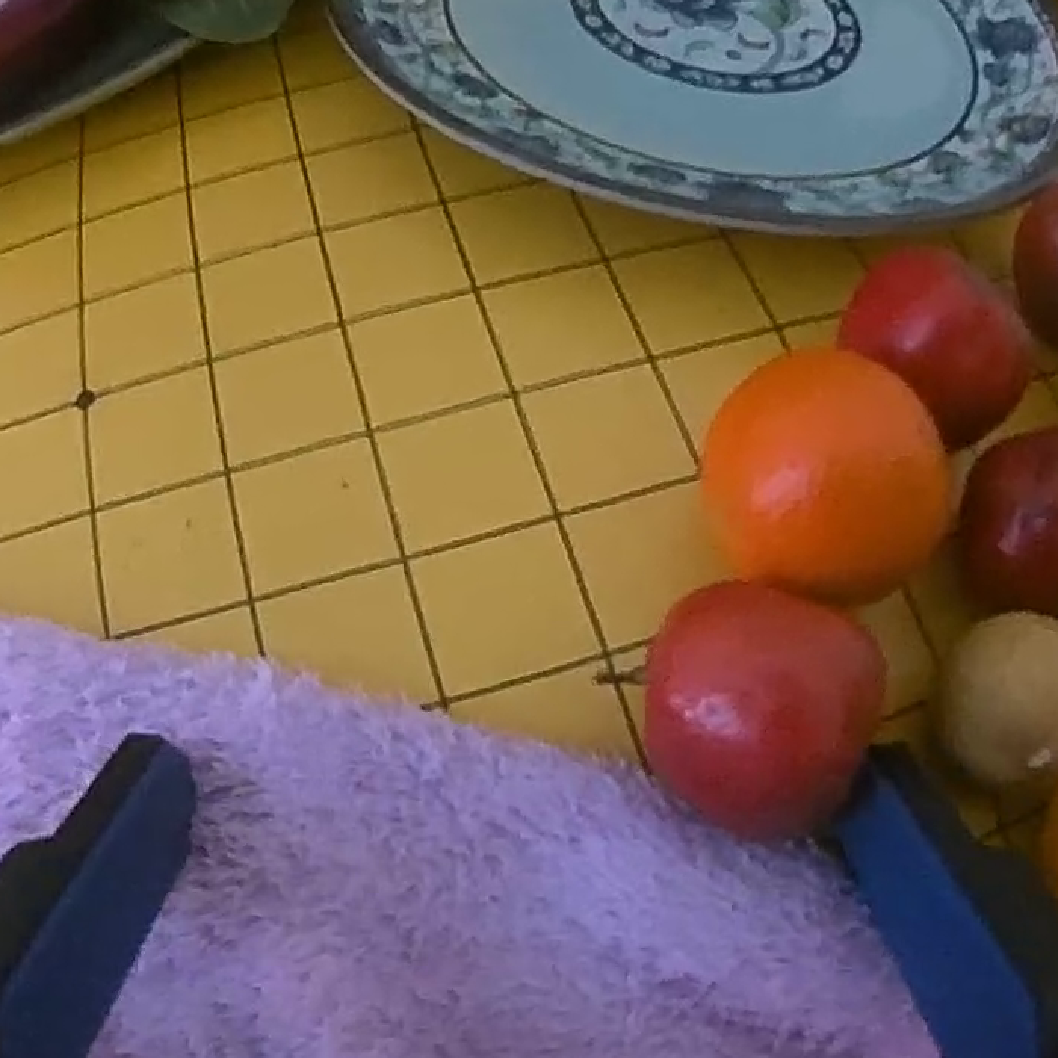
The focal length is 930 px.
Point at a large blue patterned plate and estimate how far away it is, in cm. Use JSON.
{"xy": [702, 27], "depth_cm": 18.3}
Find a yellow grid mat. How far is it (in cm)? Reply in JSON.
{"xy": [248, 405], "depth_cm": 14.8}
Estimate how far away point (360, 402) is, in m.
0.15
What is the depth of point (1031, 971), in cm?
6.3
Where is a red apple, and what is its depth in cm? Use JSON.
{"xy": [762, 708], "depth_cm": 9.6}
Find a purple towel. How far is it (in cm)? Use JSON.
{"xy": [324, 980], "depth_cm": 10.0}
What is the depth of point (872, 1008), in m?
0.10
